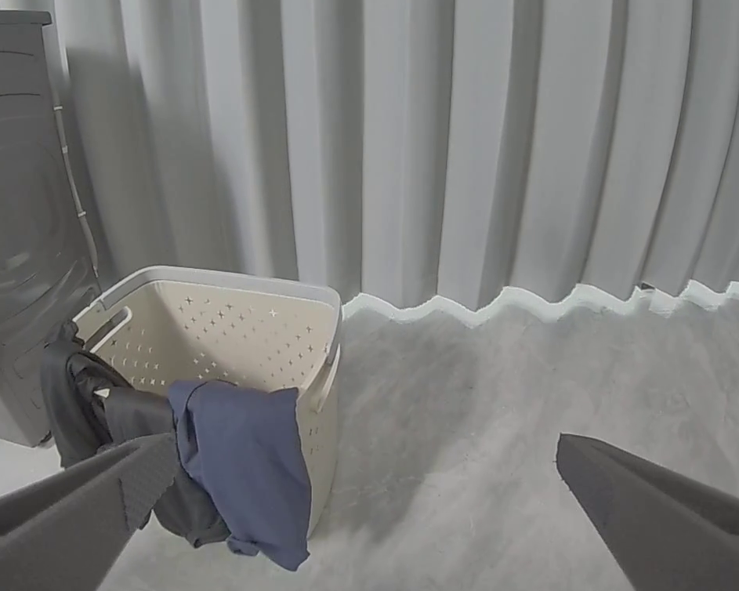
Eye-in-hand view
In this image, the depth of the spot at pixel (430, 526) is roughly 25 inches.
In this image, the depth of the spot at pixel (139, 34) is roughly 29 inches.
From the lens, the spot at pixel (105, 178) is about 36 inches away.
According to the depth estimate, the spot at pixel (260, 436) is 15 inches from the camera.
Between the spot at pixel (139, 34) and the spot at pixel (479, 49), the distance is 31 inches.
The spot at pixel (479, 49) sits 31 inches from the camera.
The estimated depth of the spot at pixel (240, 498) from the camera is 16 inches.
